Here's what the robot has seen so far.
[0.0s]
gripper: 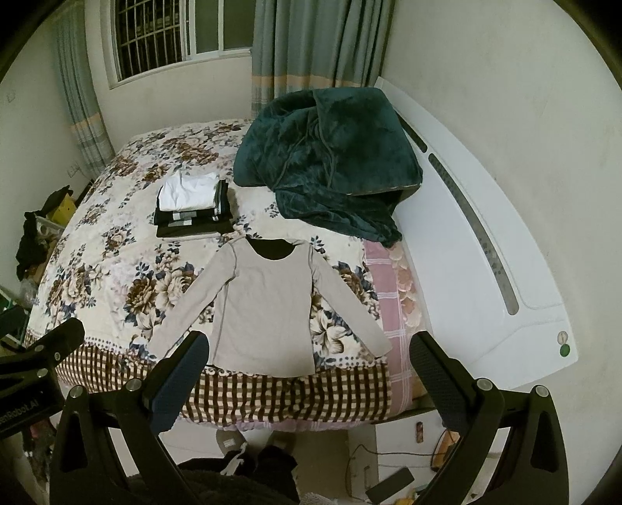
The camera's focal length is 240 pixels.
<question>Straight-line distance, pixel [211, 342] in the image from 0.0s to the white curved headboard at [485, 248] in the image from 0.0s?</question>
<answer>around 0.850 m</answer>
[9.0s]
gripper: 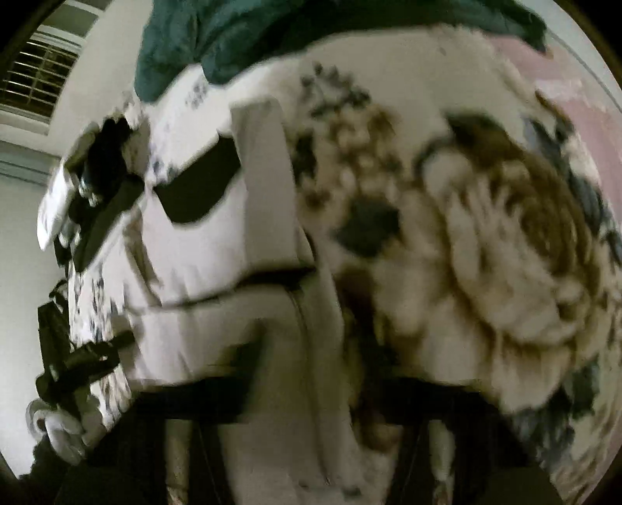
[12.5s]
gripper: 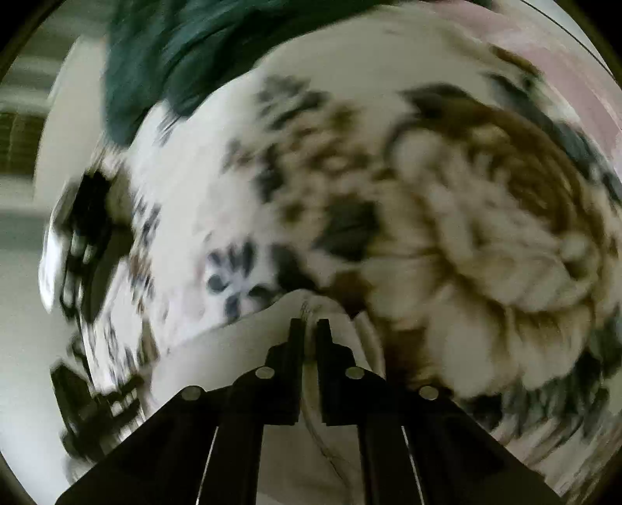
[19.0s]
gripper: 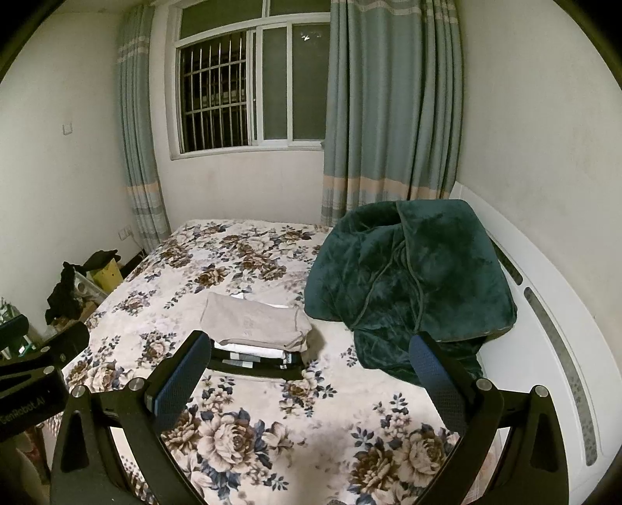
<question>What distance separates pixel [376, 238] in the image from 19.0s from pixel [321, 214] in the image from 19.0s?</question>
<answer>around 0.797 m</answer>
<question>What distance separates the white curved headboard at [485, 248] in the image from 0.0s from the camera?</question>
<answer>around 0.579 m</answer>
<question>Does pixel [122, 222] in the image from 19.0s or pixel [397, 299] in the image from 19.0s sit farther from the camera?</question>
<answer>pixel [122, 222] in the image from 19.0s</answer>
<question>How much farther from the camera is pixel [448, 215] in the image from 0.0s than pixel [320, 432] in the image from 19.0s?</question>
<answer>0.136 m</answer>
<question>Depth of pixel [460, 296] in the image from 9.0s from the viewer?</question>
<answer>around 0.103 m</answer>
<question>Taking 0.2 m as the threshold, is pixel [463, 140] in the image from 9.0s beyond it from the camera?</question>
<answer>no</answer>
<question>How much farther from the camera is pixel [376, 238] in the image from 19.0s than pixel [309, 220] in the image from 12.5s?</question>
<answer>0.866 m</answer>
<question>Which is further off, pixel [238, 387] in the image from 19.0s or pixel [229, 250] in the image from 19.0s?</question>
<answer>pixel [229, 250] in the image from 19.0s</answer>
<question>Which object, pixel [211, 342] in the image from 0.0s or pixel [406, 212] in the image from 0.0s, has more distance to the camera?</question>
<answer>pixel [406, 212] in the image from 0.0s</answer>
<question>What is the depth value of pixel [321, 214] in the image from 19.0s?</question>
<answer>around 1.774 m</answer>
